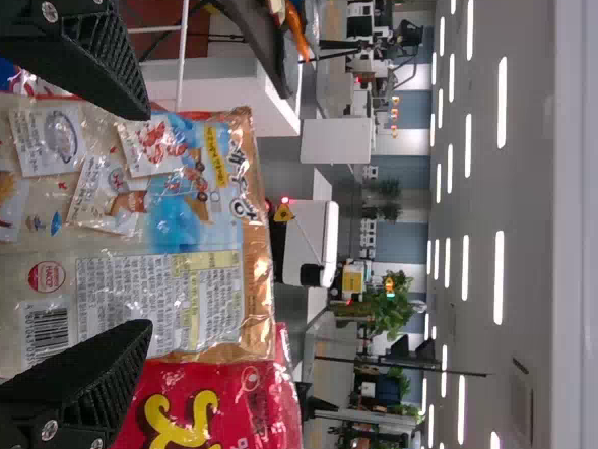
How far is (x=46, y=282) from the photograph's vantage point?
0.194m

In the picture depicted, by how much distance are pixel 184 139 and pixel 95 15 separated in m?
0.117

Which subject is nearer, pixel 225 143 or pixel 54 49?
pixel 54 49

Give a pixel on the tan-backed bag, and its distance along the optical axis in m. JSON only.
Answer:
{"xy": [185, 201], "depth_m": 0.229}

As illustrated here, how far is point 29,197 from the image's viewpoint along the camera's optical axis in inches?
7.75

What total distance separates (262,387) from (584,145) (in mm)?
250

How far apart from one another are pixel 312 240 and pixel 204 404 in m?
2.944

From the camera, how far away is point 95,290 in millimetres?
203

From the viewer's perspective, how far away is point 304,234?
10.497 ft

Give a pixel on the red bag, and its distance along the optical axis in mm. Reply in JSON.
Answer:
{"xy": [225, 408], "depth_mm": 252}

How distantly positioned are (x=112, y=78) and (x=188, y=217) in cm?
10.6

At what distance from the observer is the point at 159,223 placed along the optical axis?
22.1cm

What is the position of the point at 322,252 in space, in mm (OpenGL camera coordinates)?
(184, -219, -3148)

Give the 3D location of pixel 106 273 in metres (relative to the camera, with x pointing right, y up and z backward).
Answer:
(-0.098, -0.025, -0.205)

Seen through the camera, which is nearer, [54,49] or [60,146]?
[54,49]

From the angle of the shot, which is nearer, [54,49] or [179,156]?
[54,49]

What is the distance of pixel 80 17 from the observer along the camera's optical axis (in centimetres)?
11.4

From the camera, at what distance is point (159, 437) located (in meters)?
0.230

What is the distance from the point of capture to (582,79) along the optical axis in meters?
0.226
